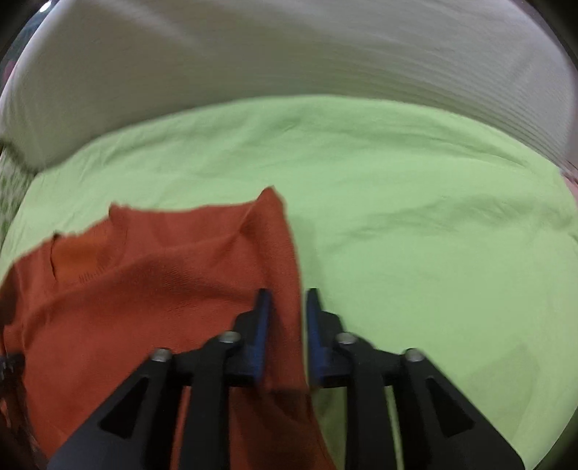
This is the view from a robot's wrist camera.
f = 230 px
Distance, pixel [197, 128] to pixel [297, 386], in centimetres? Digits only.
25.9
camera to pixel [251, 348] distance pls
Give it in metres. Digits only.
0.076
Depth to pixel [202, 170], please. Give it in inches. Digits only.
7.9
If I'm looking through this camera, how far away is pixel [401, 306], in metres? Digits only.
0.122
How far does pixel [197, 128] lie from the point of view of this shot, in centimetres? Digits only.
22.2
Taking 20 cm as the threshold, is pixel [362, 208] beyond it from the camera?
No.
